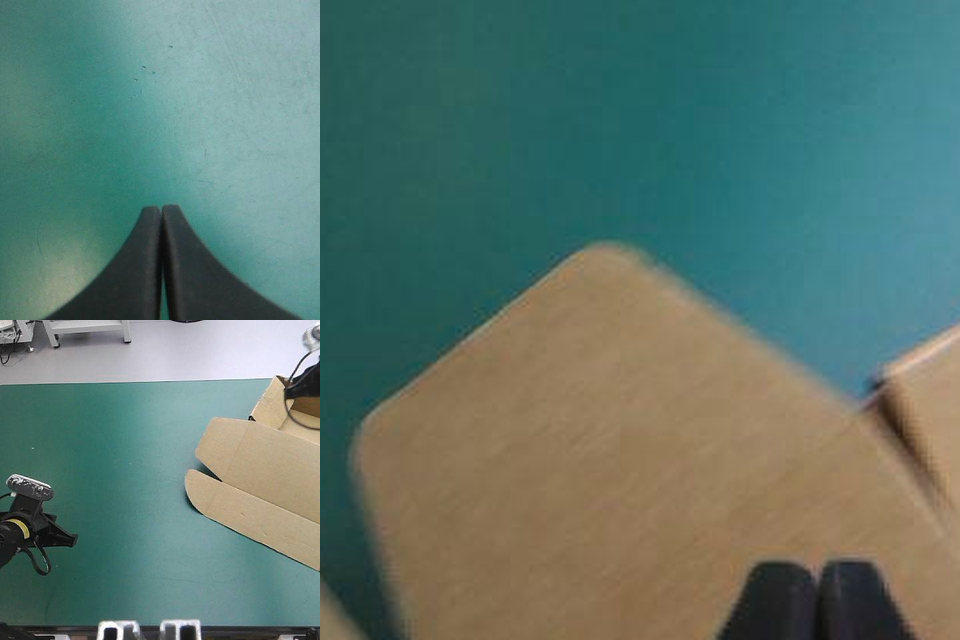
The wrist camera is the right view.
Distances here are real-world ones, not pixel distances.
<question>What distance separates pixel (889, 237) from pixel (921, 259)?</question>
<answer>1.8cm</answer>
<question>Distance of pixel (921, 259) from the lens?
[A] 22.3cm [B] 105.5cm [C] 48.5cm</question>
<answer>[C] 48.5cm</answer>
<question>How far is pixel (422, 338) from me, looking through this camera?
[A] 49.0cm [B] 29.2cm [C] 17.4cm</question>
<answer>[A] 49.0cm</answer>
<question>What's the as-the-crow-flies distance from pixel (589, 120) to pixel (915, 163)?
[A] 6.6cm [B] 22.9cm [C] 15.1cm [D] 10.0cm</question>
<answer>[C] 15.1cm</answer>
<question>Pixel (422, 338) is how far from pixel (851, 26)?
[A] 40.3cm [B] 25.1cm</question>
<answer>[B] 25.1cm</answer>
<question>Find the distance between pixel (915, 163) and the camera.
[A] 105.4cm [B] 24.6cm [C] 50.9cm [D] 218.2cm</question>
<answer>[C] 50.9cm</answer>
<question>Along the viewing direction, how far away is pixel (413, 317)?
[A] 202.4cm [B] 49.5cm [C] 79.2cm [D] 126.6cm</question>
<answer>[B] 49.5cm</answer>
